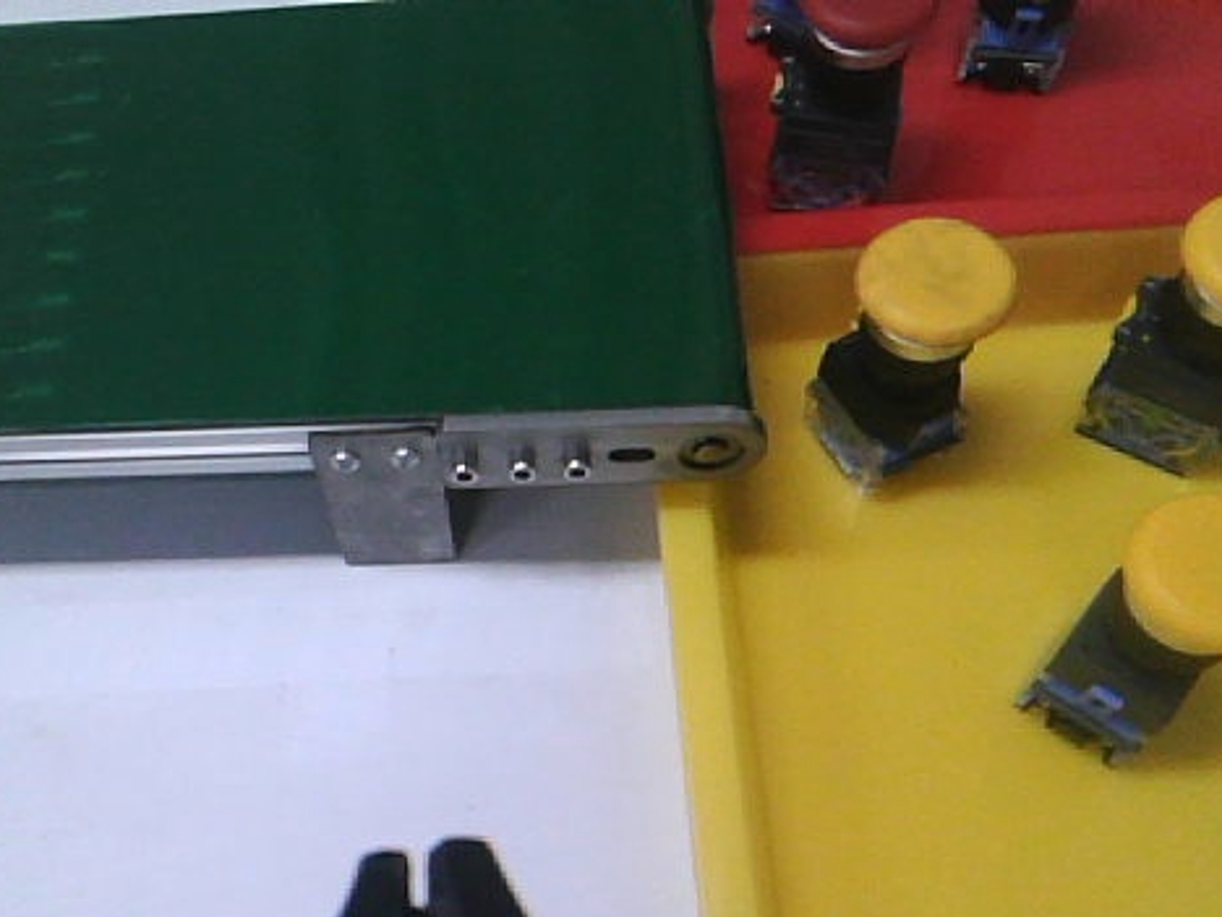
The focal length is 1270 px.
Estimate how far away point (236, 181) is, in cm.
36.3
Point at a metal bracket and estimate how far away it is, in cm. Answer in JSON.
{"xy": [379, 476], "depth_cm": 33.6}
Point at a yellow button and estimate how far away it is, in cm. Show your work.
Pixel: (1191, 555)
Edge pixels: (1190, 497), (1190, 651)
Span in the image = 651 − 497 = 154 px
True span ≈ 3.4 cm
Distance = focal length × true span ÷ span in the image = 1270 × 3.4 ÷ 154 = 28.0 cm
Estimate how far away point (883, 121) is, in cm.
38.4
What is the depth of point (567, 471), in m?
0.327
